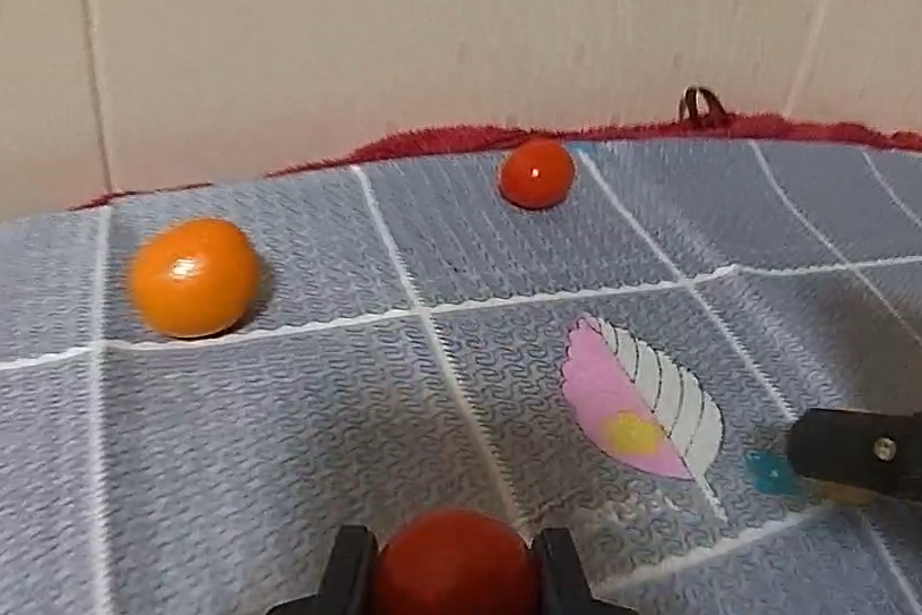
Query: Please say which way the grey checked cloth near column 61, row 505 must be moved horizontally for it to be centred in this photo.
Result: Right.
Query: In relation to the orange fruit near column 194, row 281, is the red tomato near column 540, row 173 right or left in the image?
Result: Right.
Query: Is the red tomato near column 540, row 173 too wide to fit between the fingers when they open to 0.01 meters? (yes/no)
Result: Yes.
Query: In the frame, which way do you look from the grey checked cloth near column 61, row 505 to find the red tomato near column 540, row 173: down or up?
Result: Up.
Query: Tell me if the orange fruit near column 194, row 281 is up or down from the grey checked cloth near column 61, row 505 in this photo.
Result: Up.
